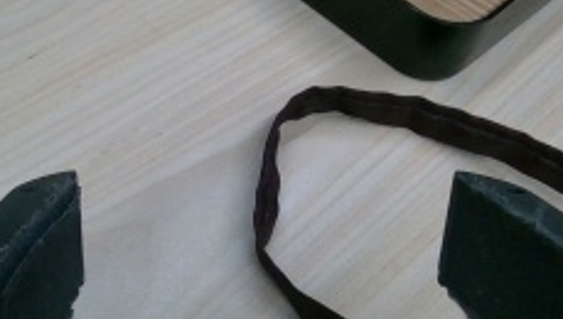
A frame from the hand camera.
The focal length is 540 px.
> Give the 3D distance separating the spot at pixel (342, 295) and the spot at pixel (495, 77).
11.4 cm
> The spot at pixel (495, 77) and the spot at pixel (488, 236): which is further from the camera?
the spot at pixel (495, 77)
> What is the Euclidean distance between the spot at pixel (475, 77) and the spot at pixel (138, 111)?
13.3 cm
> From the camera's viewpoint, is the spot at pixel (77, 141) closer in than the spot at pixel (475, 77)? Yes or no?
yes
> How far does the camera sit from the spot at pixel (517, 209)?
8.8 cm
